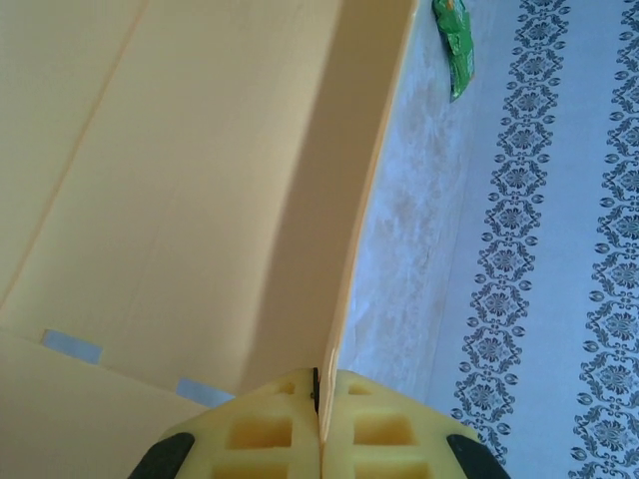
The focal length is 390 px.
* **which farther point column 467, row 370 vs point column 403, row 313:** point column 467, row 370
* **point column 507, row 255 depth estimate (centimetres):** 52
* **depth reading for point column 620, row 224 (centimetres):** 47
